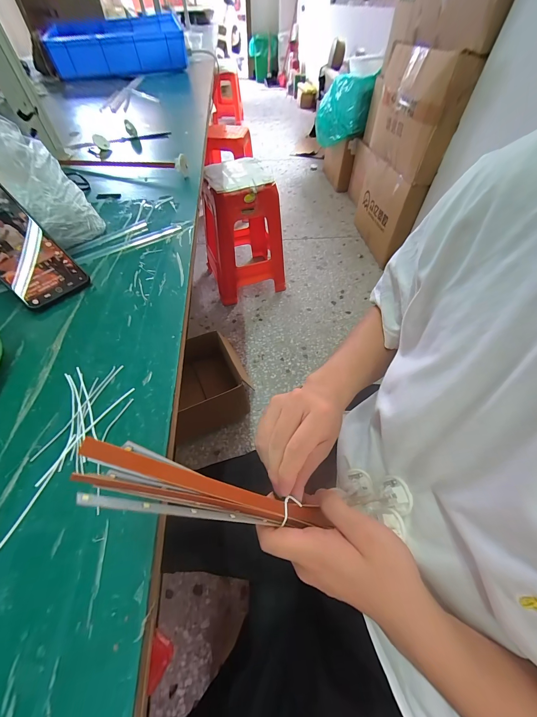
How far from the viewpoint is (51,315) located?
31.9 centimetres

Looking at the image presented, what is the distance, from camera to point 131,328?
0.311 metres

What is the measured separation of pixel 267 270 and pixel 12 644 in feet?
4.524

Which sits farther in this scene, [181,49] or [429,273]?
[181,49]

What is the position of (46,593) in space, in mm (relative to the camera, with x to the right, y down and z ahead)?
(-144, 152, 173)

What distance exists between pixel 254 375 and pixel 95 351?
89.3 cm

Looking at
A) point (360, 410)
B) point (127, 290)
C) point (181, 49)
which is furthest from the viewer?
point (181, 49)

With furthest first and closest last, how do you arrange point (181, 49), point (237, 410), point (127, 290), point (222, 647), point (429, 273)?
1. point (181, 49)
2. point (237, 410)
3. point (222, 647)
4. point (127, 290)
5. point (429, 273)

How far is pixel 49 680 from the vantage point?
151mm

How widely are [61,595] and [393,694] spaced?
0.309 m

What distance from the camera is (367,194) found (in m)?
1.669

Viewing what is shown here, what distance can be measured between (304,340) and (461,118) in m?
1.065

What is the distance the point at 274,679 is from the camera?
302mm

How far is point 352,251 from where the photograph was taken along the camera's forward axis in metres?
1.722

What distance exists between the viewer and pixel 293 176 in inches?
97.02

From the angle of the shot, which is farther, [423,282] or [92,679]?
[423,282]

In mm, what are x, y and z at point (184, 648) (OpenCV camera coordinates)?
(-213, 740, 681)

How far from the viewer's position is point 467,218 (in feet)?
0.656

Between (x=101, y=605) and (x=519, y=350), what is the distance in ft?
1.020

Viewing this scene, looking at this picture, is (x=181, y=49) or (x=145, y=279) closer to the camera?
(x=145, y=279)

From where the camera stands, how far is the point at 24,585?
17.5 centimetres

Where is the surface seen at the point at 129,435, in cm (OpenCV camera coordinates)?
(-12.3, 6.8, 23.6)

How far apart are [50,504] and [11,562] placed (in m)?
0.036
